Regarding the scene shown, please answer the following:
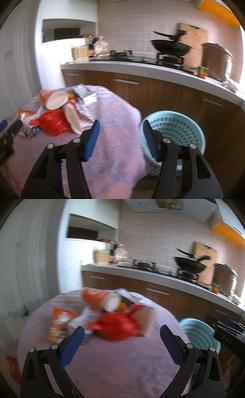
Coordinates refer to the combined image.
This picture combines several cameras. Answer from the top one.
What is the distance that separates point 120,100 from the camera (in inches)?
15.06

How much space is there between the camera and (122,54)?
732mm

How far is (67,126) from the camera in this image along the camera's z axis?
215 millimetres

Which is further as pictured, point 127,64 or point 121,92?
point 121,92

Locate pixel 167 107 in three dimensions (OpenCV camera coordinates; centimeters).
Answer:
(24.5, 4.4, 47.1)

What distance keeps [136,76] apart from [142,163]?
39.2 cm

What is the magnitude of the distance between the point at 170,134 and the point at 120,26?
1147mm

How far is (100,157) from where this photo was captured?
0.177 metres

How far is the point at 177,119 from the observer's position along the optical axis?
375 millimetres

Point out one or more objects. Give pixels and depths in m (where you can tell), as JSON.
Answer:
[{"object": "black wok", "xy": [170, 45], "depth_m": 0.440}, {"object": "orange paper cup", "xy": [51, 99], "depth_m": 0.244}, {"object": "red plastic bag", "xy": [51, 122], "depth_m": 0.189}, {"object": "kitchen counter", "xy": [153, 70], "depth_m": 0.407}, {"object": "colour cube", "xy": [201, 71]}, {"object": "pink cloth", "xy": [116, 122], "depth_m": 0.275}]

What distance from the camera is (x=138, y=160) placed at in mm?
185

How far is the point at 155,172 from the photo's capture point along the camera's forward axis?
0.281 meters

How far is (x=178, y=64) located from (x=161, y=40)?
8.03 inches

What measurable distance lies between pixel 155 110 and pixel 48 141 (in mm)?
520

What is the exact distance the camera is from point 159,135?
0.277 ft

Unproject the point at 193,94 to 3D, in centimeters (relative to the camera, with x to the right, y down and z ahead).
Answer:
(34.9, -2.4, 36.4)

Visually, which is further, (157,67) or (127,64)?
(127,64)

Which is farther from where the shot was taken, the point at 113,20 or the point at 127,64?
the point at 113,20
